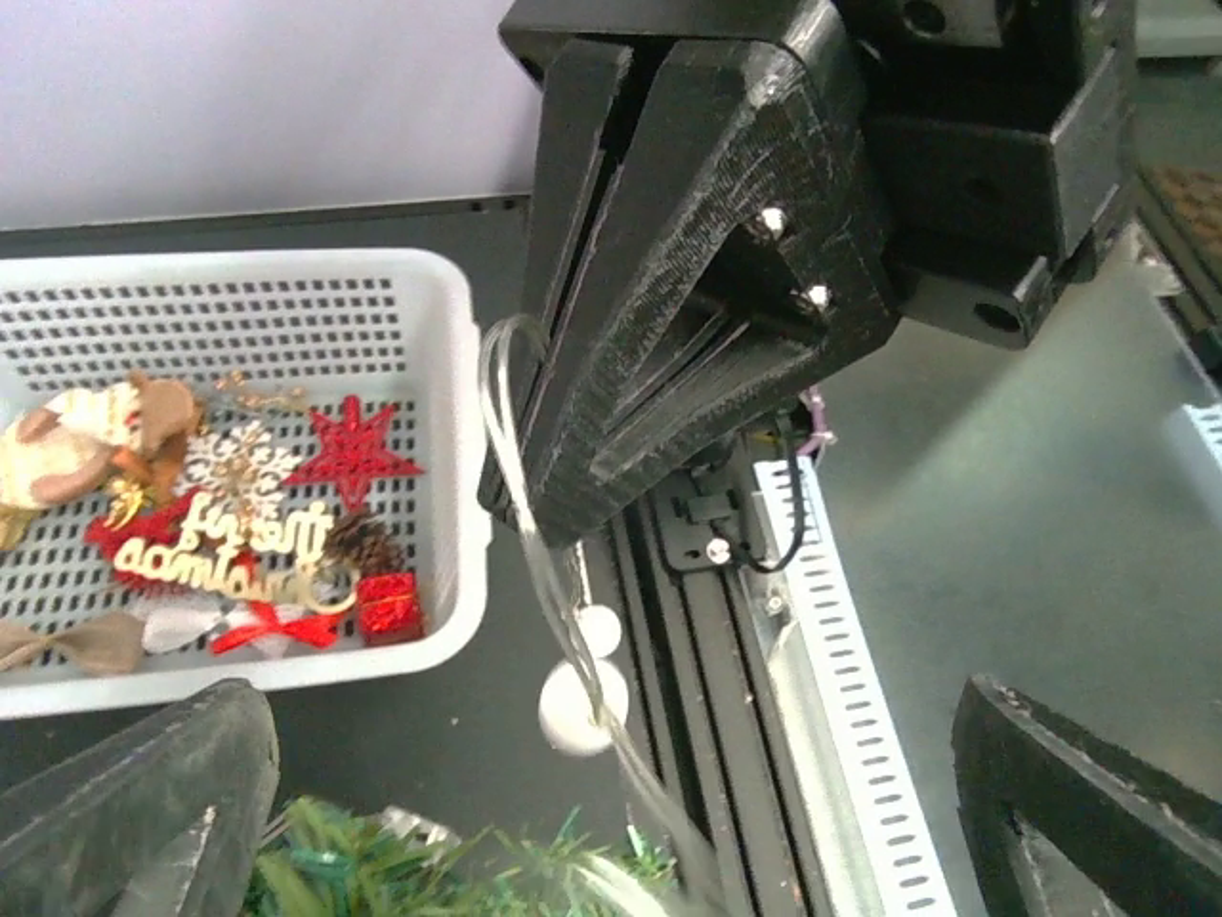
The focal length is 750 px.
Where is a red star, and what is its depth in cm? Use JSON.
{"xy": [354, 457], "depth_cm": 50.2}
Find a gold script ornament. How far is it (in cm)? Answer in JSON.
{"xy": [298, 535], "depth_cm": 47.2}
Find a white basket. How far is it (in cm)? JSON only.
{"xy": [375, 325], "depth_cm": 49.8}
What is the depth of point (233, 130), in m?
0.60
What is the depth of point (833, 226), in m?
0.12
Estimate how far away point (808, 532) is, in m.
0.52
